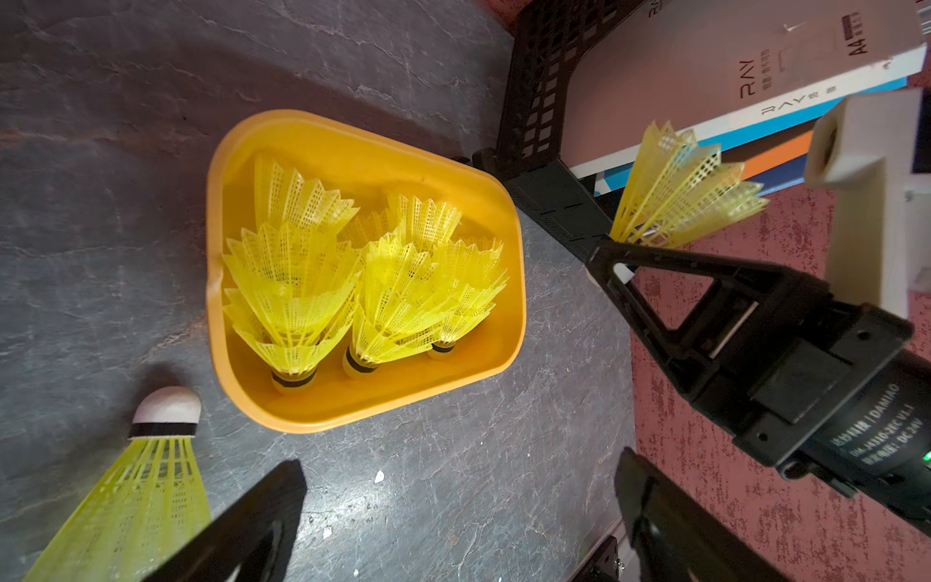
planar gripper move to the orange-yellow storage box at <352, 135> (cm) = 7 left, 8 up
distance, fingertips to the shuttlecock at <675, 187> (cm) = 15
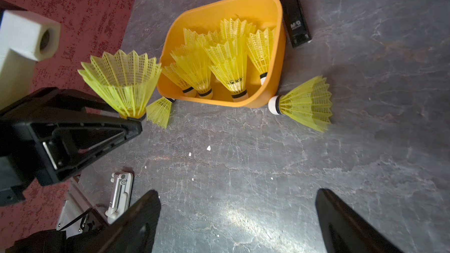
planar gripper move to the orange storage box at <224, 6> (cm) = 2 left, 10 up
